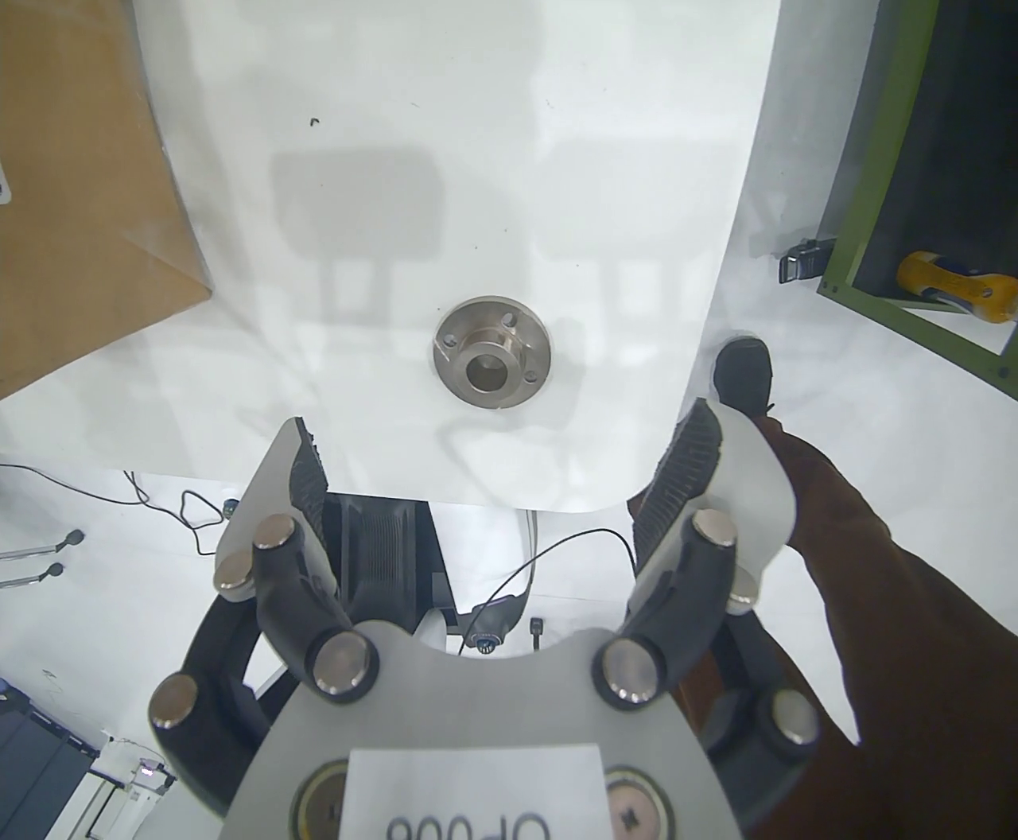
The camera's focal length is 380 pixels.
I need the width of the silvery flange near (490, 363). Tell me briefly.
5.6cm wide.
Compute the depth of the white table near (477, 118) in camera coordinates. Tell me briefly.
About 13.7cm.
